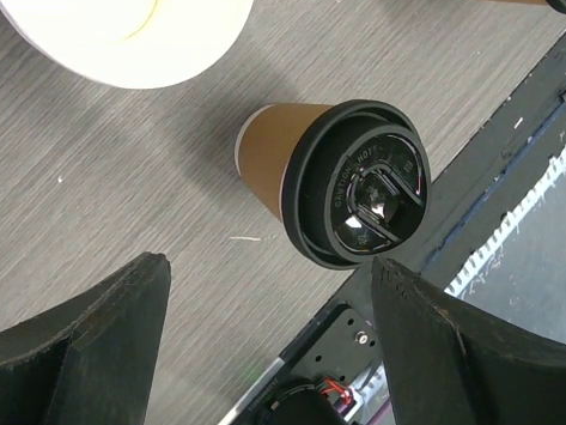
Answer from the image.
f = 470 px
Input: How long would a straight line from the point at (79,104) to the point at (26,314) be?
Options: 22.9cm | 41.7cm | 12.6cm
Output: 12.6cm
Input: How far is the point at (417,212) from where the picture was taken?
Options: 36.8cm | 24.6cm
Output: 24.6cm
Input: Which lies at a shorter distance from the camera: the point at (79,104) or the point at (132,350)?
Options: the point at (79,104) | the point at (132,350)
Output: the point at (132,350)
Input: I'd like the distance from the camera to the point at (26,314).
Options: 56.5cm | 27.2cm
Output: 27.2cm
Input: Which of these two is further from the camera: the point at (68,211), the point at (134,353)?
Options: the point at (68,211) | the point at (134,353)
Output: the point at (68,211)
Input: Q: distance between the point at (67,253) and the point at (417,212)?
Options: 19.9cm | 72.3cm | 47.1cm | 30.6cm
Output: 19.9cm
Input: Estimate how far the point at (134,353) lies from the point at (68,211) in the physical scene.
Options: 75.5cm | 36.7cm | 17.8cm
Output: 17.8cm
